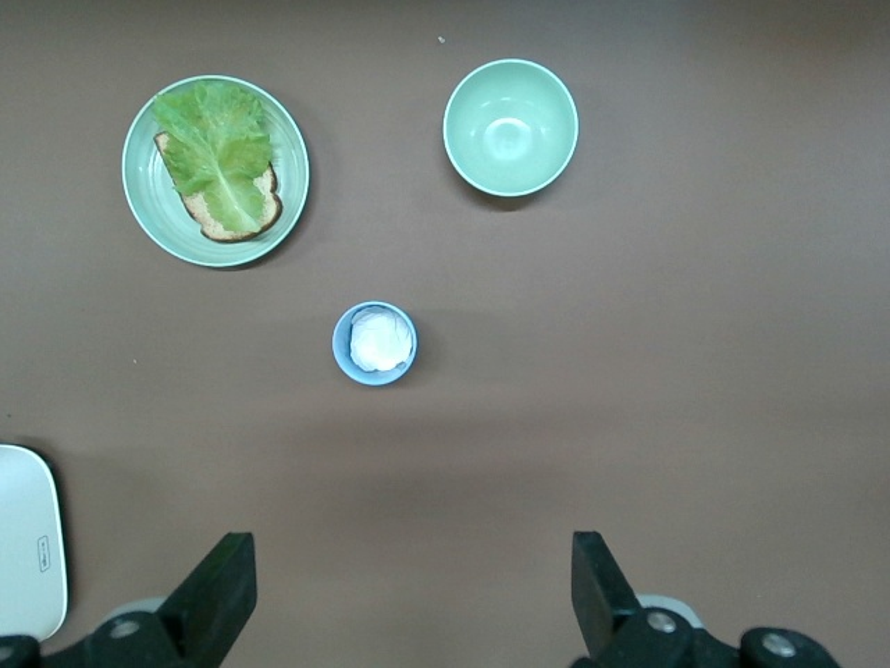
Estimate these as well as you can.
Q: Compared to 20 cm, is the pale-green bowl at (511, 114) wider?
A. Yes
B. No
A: B
